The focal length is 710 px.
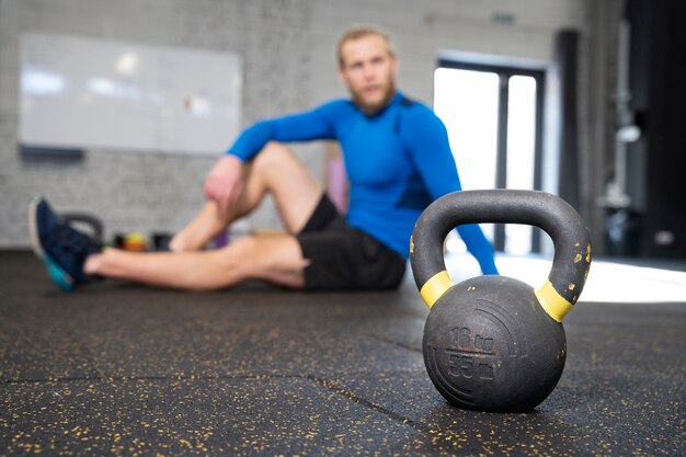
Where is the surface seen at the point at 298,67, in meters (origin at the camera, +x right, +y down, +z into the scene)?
(-0.37, -1.34, 5.93)

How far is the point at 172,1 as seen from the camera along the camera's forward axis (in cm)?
560

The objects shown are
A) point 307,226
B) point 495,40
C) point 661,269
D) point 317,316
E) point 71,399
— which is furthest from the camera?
point 495,40

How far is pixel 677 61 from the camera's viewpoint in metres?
5.86

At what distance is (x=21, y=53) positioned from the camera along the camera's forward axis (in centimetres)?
520

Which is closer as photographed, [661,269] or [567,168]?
[661,269]

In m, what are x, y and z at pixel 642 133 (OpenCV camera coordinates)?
(2.51, -0.80, 5.95)

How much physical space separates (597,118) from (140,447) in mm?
6913

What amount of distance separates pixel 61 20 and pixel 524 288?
5.31 m

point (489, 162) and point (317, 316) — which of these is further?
point (489, 162)

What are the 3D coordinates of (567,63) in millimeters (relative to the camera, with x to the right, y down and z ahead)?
(2117, -1563, 6723)

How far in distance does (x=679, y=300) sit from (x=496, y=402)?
1989mm

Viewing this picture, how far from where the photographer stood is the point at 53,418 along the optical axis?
0.73m

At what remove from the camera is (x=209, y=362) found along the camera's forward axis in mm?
1085

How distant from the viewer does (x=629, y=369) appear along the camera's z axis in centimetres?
111

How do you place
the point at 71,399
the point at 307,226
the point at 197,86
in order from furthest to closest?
the point at 197,86
the point at 307,226
the point at 71,399

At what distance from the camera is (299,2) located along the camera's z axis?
5.92 meters

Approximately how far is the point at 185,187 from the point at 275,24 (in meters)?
1.54

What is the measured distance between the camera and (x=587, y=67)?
6.99 meters

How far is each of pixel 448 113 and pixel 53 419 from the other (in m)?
5.95

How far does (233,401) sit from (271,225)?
5058 mm

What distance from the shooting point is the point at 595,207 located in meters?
6.85

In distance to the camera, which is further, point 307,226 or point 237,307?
point 307,226
